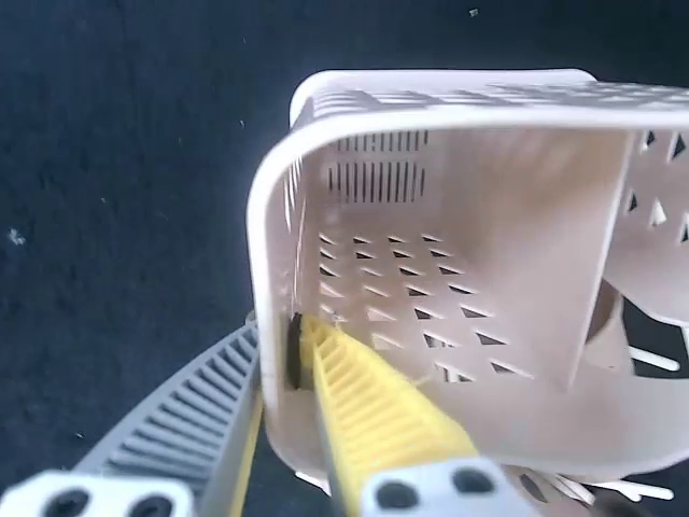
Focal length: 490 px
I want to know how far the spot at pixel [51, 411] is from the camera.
~10.8 inches

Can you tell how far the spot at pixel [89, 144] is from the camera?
~9.7 inches

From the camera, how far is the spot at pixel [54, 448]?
~10.9 inches

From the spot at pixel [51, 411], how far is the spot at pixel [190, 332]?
~3.7 inches

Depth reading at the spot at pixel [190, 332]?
~10.3 inches

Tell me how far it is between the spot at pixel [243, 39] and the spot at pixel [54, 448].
~9.7 inches

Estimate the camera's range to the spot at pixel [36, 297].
~10.3 inches

